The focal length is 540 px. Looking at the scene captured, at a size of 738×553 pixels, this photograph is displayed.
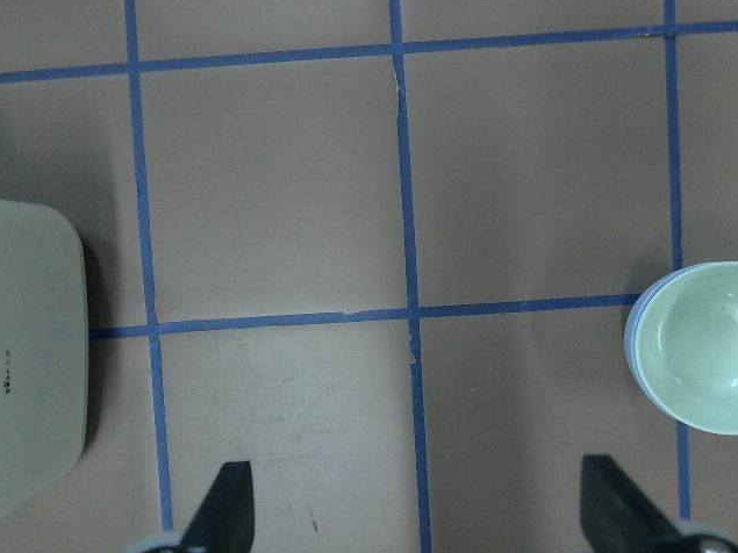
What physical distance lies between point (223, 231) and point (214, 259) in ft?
0.09

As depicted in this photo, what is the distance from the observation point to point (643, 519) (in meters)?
0.11

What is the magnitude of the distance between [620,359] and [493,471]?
0.507 feet

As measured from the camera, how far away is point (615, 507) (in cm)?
12.3

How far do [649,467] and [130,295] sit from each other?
50.3 cm

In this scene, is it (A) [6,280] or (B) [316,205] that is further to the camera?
(B) [316,205]

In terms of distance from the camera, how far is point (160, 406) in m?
0.50

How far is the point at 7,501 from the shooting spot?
0.38 meters

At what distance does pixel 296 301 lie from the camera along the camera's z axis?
19.43 inches

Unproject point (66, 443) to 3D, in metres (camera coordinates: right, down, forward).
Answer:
(-0.258, 0.142, 0.460)

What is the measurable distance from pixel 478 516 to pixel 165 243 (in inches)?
15.07

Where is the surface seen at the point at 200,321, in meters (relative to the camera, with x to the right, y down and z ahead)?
(-0.155, 0.041, 0.496)

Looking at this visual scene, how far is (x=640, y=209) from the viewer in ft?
1.59

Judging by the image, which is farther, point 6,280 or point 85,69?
point 85,69

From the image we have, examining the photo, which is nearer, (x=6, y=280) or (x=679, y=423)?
(x=6, y=280)

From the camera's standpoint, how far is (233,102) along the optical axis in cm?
48.8

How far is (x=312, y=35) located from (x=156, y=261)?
249 mm

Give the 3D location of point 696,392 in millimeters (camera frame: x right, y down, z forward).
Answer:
(287, 101, 469)

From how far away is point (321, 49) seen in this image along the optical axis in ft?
1.59

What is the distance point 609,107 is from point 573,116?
1.30 inches

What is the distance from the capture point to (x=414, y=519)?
499mm
